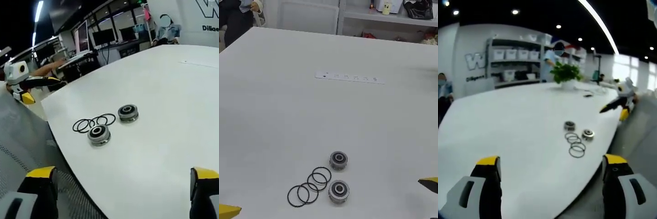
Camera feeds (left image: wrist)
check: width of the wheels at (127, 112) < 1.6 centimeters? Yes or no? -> no
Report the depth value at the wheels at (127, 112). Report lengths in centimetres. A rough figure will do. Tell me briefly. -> The wheels at (127, 112) sits about 25 centimeters away.
